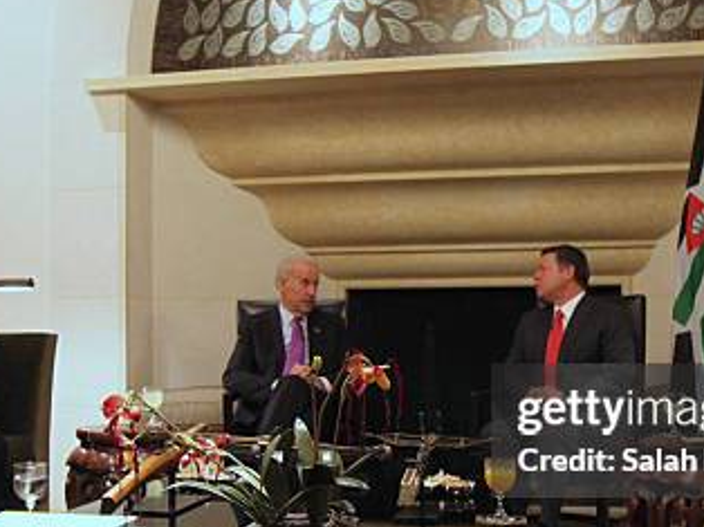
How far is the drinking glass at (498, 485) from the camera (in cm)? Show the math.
Edge pixels: (500, 457), (500, 522)
True size ≈ 16.7 cm
Size in the image = 522 − 457 = 65 px
Focal length ≈ 1090 px
Depth = focal length × true size / size in the image = 1090 × 16.7 / 65 = 280.0 cm
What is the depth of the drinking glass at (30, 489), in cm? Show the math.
Edge pixels: (30, 461), (30, 510)
True size ≈ 10.4 cm
Size in the image = 510 − 461 = 49 px
Depth = focal length × true size / size in the image = 1090 × 10.4 / 49 = 231.3 cm
